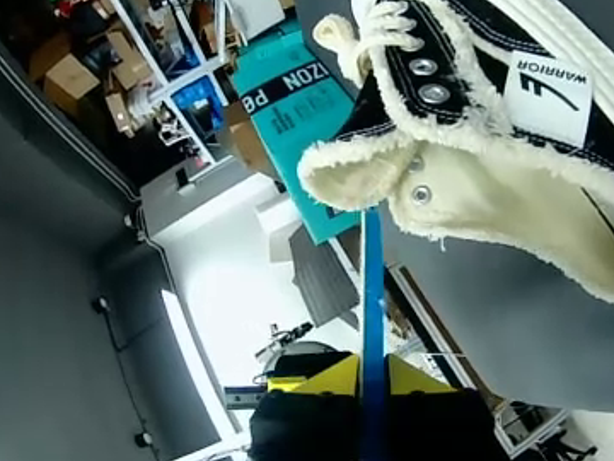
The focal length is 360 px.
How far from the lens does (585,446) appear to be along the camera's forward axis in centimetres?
176.1

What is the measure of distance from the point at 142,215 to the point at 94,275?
0.90 metres

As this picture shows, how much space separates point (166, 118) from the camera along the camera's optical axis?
10.108 ft

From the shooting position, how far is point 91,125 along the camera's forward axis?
301.3 centimetres

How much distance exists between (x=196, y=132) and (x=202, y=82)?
635mm

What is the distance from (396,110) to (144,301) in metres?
3.96

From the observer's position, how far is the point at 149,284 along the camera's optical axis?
3633 mm

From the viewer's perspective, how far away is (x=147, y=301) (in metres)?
3.54

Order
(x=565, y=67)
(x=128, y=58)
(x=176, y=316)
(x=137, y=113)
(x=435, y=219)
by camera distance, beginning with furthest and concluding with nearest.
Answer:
(x=176, y=316)
(x=137, y=113)
(x=128, y=58)
(x=435, y=219)
(x=565, y=67)

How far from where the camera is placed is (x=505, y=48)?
11.3 centimetres

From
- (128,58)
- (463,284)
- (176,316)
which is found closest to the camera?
(463,284)

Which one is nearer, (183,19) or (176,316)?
(183,19)

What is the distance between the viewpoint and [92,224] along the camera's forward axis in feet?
11.01

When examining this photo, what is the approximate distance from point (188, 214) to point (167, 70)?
157.9 centimetres

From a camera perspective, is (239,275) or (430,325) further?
(239,275)

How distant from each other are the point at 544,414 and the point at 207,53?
12.731 feet

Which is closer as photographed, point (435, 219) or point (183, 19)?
point (435, 219)

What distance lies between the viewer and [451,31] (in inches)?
4.87

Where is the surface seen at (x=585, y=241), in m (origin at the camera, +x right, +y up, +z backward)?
(0.130, -0.007, -0.132)

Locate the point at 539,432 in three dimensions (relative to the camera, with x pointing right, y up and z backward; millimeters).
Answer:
(866, -816, -1017)

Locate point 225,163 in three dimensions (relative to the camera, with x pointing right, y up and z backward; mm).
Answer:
(-907, 729, -3847)

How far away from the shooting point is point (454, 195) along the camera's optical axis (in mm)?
168

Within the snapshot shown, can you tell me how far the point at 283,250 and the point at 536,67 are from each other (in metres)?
3.49
